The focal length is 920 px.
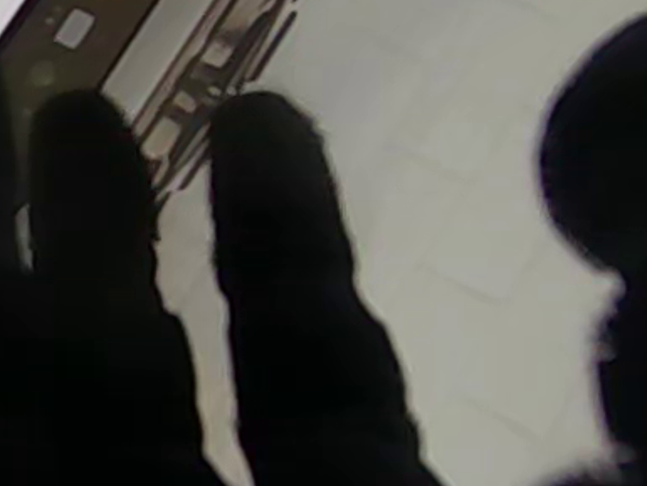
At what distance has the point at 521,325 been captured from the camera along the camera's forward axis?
0.619 m

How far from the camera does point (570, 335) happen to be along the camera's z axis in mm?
620

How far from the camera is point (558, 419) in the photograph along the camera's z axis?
62.5 cm

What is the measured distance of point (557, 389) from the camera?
625 mm
